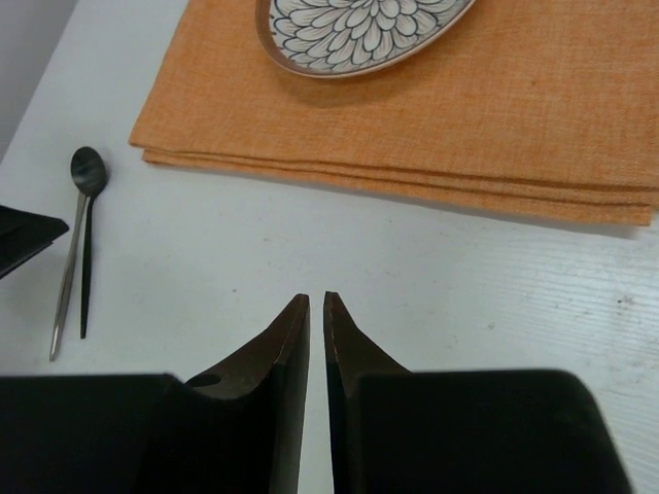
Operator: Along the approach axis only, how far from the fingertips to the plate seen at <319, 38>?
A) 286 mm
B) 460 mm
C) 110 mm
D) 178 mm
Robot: A) 286 mm
